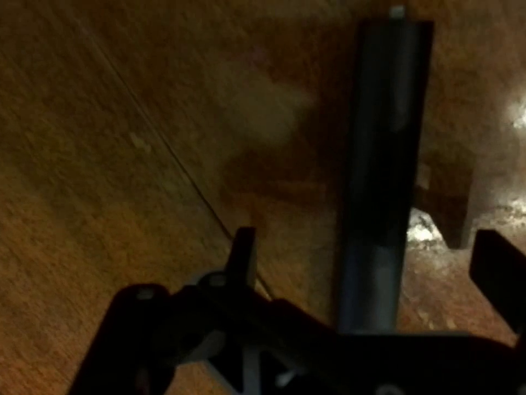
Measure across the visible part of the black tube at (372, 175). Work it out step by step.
Physical size ≈ 2.4 cm
Opposite edges: (347, 173), (414, 180)
Apparent size = √((414 − 347)² + (180 − 173)²) = 67 px
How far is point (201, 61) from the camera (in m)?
0.150
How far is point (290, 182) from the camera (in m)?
0.164
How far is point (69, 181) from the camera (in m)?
0.168
